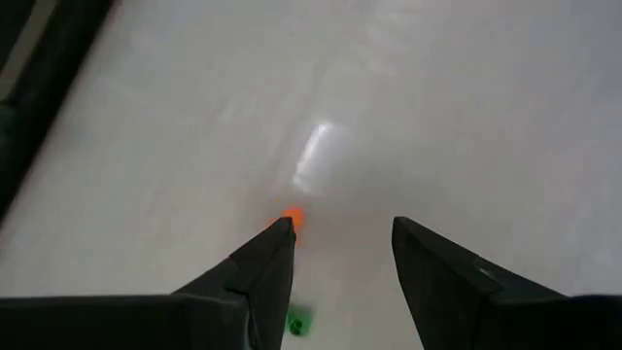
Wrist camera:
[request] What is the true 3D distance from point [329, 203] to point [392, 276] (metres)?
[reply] 0.052 m
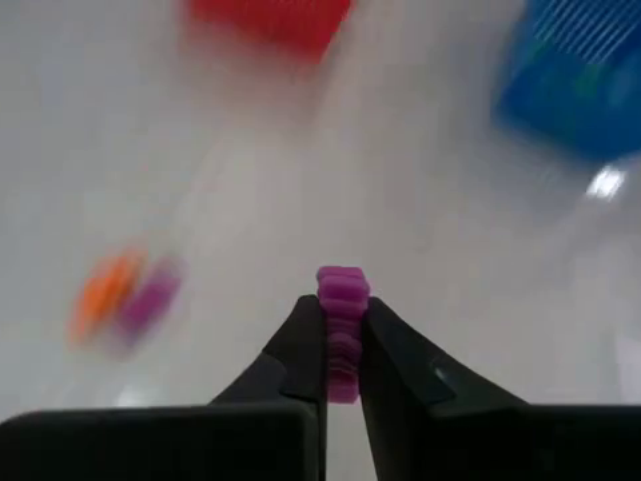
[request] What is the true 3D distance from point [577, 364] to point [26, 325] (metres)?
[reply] 0.270 m
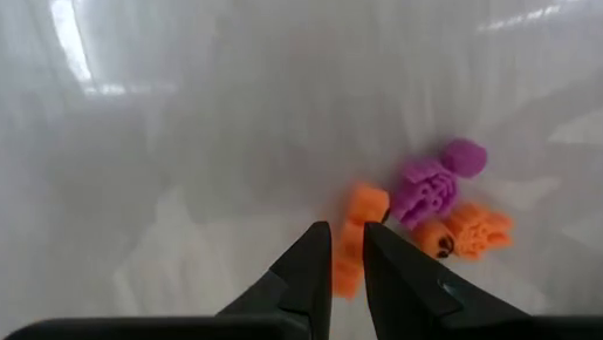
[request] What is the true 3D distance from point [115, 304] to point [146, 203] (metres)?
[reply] 0.029 m
